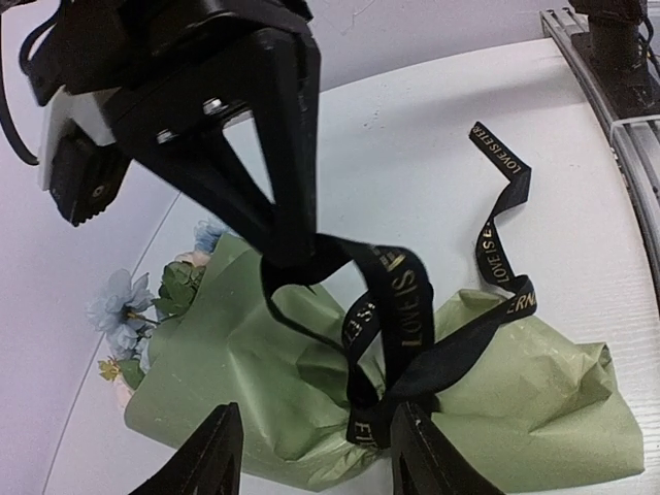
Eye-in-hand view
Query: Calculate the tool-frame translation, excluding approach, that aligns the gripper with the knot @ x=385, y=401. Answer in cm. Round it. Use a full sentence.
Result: The gripper should go 3 cm to the right and 5 cm down.
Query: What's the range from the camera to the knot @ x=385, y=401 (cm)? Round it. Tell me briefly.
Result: It's 15 cm away.
